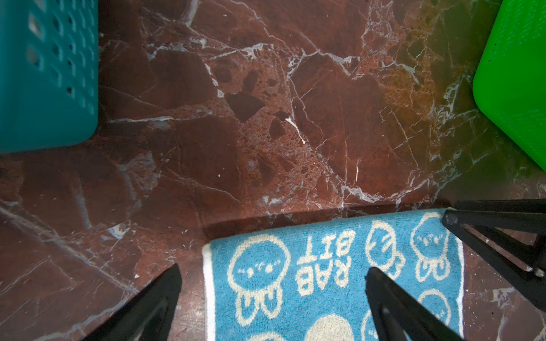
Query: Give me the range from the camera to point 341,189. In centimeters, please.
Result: The depth is 18.2 centimeters.
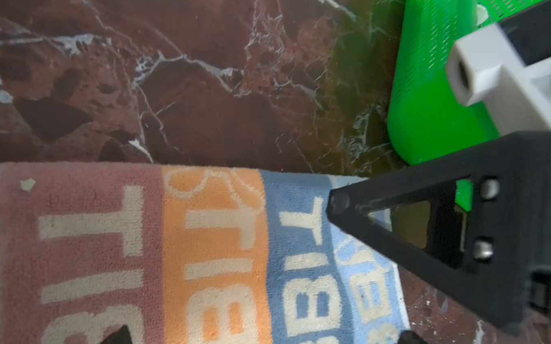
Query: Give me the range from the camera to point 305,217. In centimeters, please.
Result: The depth is 19.5 centimeters.
